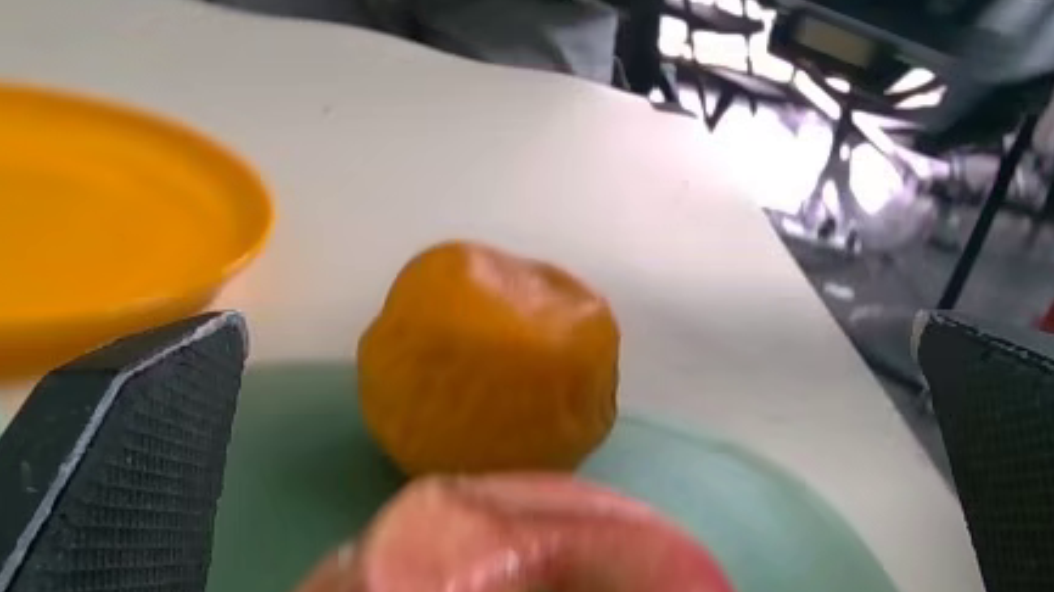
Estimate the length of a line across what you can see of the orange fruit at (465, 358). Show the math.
Physical size ~ 6.6 cm
Endpoints: (359, 358), (617, 358)
Size in the image = 617 - 359 = 258 px
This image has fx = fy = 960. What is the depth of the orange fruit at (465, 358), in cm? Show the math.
Distance = focal length * physical size / size in the image = 960 * 6.6 / 258 = 24.6 cm
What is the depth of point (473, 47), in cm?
93.2
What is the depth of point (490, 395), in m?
0.231
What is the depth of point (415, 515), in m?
0.143
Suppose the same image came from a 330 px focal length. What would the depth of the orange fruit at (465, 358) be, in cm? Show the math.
Distance = focal length * physical size / size in the image = 330 * 6.6 / 258 = 8.4 cm
